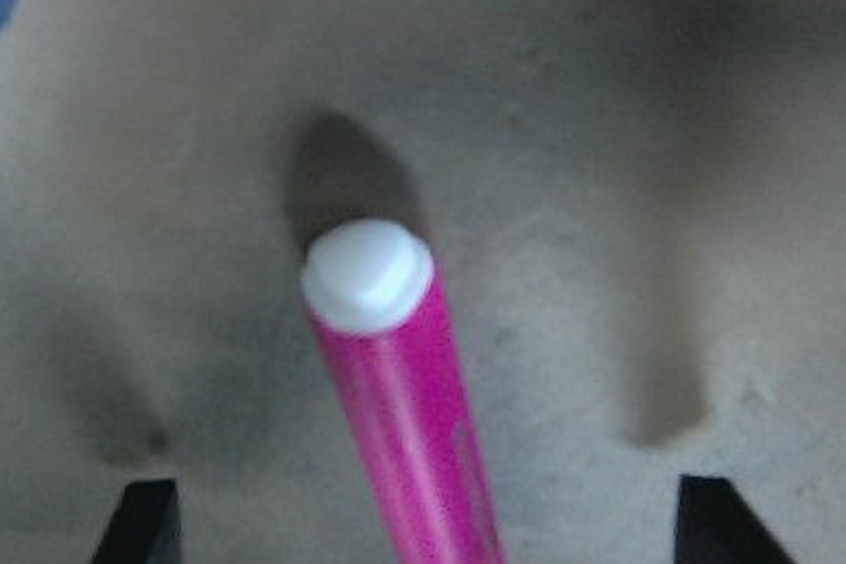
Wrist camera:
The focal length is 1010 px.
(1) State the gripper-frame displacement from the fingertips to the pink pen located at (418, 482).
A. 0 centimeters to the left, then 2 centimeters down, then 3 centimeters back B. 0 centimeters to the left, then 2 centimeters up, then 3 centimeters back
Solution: B. 0 centimeters to the left, then 2 centimeters up, then 3 centimeters back
